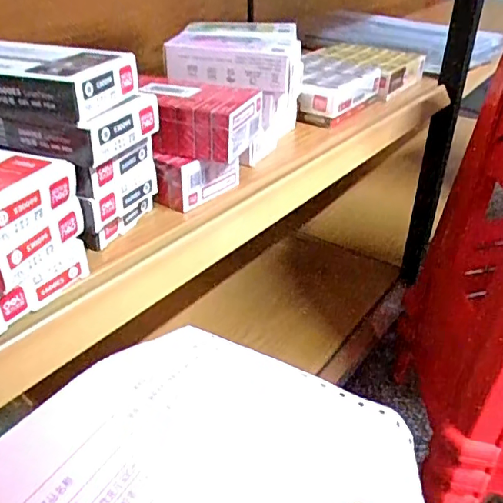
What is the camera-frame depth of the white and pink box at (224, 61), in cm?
47.6
